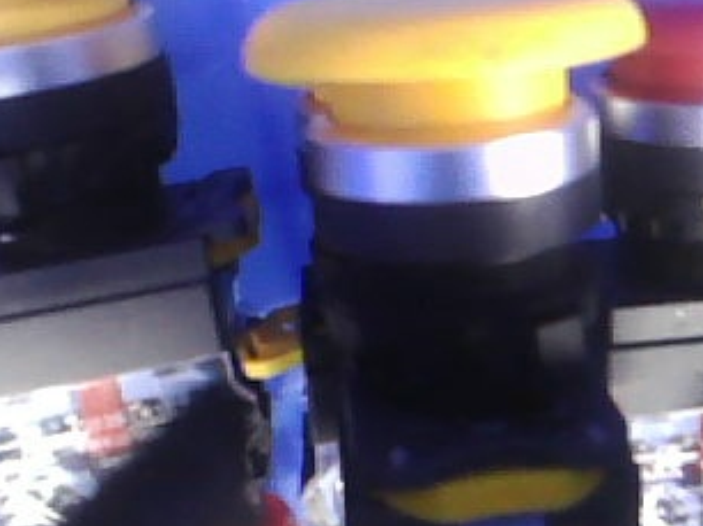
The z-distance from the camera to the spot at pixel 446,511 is 9.8 cm.
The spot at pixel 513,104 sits 9.9 cm from the camera.
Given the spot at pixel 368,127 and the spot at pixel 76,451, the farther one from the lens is the spot at pixel 76,451.
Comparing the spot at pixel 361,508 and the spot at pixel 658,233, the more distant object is the spot at pixel 658,233.
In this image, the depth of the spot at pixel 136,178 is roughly 12.6 cm.
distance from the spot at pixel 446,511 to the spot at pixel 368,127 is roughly 3.5 cm
